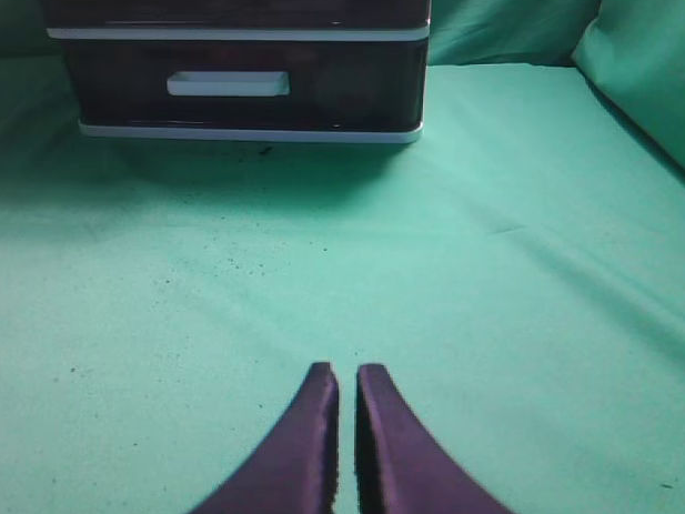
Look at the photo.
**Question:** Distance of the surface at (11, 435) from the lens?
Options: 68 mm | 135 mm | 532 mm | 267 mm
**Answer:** 267 mm

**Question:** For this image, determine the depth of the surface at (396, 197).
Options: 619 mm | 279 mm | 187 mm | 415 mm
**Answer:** 415 mm

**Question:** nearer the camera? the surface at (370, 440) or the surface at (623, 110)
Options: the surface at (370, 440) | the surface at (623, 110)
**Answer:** the surface at (370, 440)

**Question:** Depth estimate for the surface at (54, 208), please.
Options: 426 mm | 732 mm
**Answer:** 426 mm

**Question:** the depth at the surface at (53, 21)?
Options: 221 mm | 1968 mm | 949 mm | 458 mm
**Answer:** 458 mm

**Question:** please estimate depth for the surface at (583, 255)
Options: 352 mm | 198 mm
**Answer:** 352 mm

